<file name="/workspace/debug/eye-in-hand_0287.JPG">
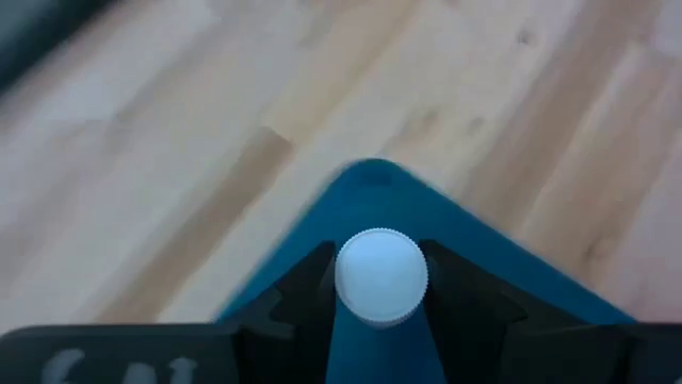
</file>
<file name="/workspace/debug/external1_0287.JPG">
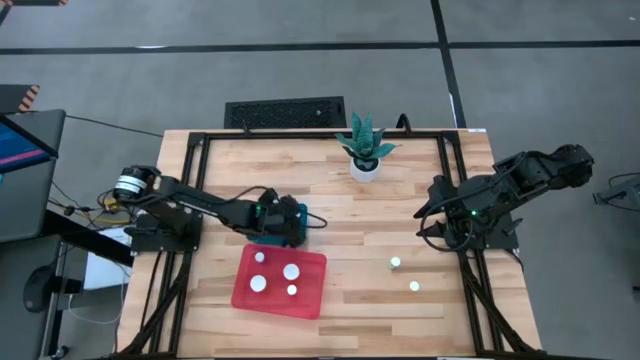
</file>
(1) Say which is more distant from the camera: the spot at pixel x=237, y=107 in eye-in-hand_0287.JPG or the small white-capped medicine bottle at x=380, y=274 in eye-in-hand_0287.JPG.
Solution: spot at pixel x=237, y=107 in eye-in-hand_0287.JPG
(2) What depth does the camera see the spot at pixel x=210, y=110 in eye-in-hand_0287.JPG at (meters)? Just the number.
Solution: 0.240
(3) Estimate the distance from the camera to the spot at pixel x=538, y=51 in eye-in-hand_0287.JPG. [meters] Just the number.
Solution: 0.223
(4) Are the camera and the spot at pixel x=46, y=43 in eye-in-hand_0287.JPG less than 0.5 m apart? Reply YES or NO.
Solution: YES
